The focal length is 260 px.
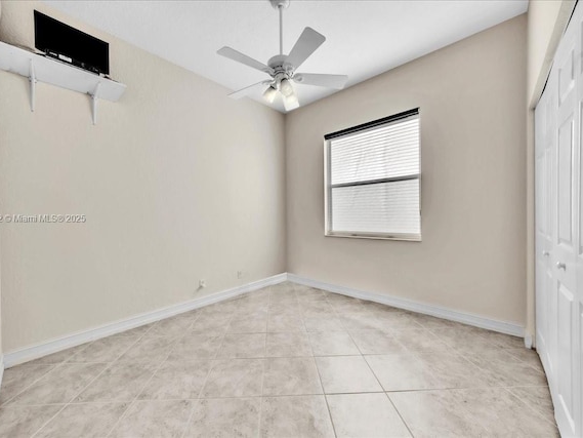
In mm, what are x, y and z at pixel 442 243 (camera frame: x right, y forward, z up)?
(1696, 3009, -279)

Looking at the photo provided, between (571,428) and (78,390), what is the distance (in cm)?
280

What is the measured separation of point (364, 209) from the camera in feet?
12.4

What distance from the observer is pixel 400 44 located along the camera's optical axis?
2.85m

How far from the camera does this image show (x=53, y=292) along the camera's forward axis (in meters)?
2.21

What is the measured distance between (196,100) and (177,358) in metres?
2.97

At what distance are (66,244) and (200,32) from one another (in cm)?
240

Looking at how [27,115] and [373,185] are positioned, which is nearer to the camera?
[27,115]

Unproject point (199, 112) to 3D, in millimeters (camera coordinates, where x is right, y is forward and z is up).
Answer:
(-1214, 3371, 1394)

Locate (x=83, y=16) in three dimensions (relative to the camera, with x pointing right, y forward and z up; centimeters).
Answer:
(-192, 234, 186)

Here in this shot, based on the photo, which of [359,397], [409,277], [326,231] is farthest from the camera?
[326,231]

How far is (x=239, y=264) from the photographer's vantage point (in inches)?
153

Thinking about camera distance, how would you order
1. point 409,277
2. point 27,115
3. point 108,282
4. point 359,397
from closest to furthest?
point 359,397
point 27,115
point 108,282
point 409,277

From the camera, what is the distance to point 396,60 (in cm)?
313

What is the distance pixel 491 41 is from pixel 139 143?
12.3ft

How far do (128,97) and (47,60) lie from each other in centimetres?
78

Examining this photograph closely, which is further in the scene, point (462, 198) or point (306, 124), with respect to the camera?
point (306, 124)

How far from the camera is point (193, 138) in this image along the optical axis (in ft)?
10.8

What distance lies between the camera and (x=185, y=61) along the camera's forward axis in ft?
10.0

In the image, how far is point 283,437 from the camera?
1395 millimetres

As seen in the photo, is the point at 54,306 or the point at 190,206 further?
the point at 190,206

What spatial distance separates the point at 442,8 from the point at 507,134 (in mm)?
1307

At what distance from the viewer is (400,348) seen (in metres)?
2.33
